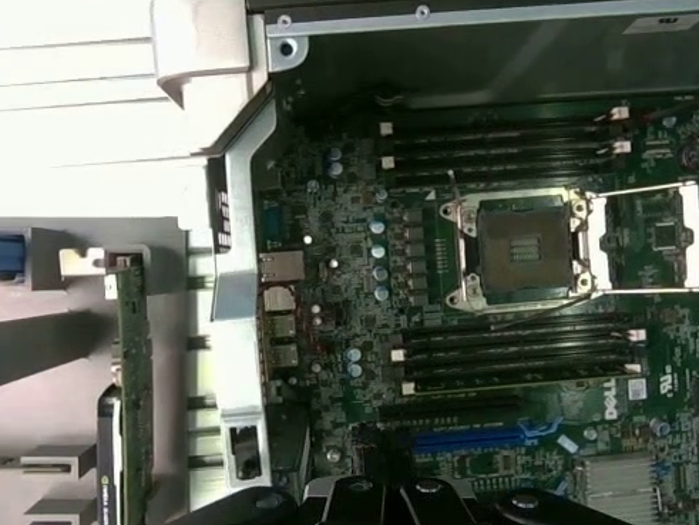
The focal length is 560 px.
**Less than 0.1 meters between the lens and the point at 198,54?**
no

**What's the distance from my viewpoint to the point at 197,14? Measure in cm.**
20.1 centimeters

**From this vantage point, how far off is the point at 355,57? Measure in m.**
0.237 meters

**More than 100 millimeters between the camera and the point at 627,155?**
yes

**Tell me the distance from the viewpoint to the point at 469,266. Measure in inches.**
13.8 inches

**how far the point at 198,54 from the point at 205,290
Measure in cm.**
19.8 centimeters

